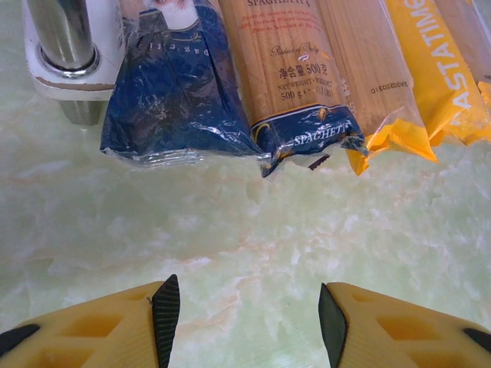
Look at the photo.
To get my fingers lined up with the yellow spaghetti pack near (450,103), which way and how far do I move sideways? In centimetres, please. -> It's 15.2 cm right.
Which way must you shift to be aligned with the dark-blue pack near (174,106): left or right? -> Left.
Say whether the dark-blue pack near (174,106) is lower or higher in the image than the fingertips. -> The dark-blue pack near (174,106) is higher in the image.
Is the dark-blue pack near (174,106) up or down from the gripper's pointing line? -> Go up.
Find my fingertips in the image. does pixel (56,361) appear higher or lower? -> In the image, pixel (56,361) appears lower than the fingertips.
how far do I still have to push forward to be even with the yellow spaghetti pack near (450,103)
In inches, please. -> I'd say 6.4 in.
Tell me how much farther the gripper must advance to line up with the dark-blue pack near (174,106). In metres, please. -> Estimated 0.075 m.
